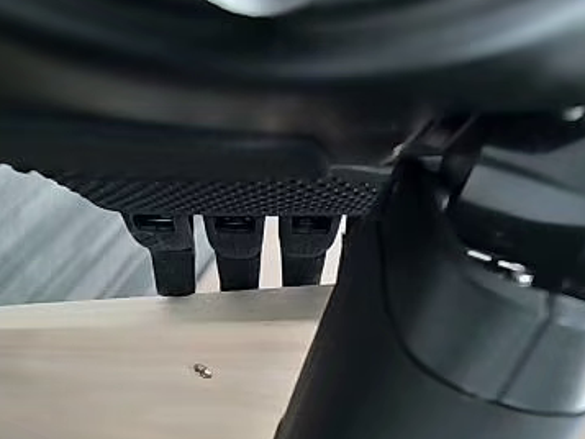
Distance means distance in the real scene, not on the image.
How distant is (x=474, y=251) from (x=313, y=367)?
0.032 meters

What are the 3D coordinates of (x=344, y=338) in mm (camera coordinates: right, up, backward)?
(8, -17, -71)

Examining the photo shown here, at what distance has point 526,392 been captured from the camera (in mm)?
60

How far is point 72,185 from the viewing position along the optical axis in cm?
8.8

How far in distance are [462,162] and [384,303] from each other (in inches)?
0.78

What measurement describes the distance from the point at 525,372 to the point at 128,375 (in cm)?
17.1

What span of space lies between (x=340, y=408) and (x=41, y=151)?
0.055 m

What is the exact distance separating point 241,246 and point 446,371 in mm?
86

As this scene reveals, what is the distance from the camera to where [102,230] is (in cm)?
97.7

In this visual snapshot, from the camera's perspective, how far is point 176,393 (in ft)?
0.624

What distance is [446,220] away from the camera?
0.213ft

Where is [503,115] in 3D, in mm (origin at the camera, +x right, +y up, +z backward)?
(25, 12, -63)

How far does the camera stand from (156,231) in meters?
0.134

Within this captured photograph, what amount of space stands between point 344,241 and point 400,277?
0.036 ft

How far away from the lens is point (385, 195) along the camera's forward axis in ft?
0.234

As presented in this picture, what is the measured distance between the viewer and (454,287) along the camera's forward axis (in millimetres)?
60

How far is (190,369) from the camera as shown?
0.173 m

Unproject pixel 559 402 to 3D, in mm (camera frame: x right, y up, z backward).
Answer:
(34, -23, -60)
